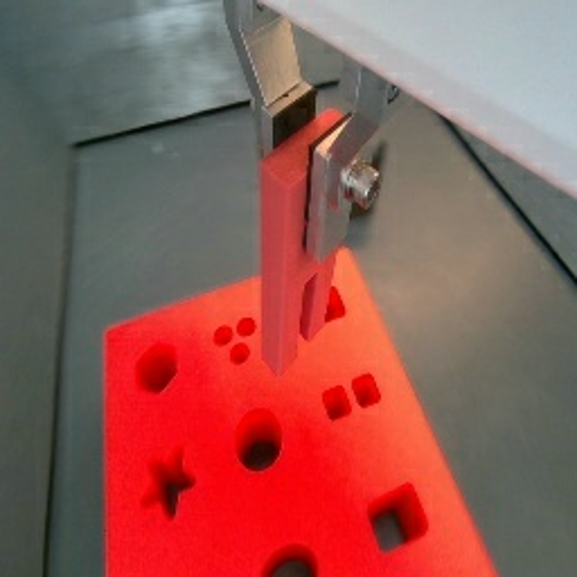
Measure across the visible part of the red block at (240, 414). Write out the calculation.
True size ≈ 23.7 cm
Edge pixels: (107, 414), (422, 414)
Size in pixels = 422 − 107 = 315 px
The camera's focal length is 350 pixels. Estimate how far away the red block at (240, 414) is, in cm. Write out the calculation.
Depth = focal length × true size / size in pixels = 350 × 23.7 / 315 = 26.3 cm
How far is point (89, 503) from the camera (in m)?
0.281
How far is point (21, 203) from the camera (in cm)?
38.4
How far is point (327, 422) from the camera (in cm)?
26.0
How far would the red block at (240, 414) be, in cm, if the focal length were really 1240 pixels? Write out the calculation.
Depth = focal length × true size / size in pixels = 1240 × 23.7 / 315 = 93.3 cm
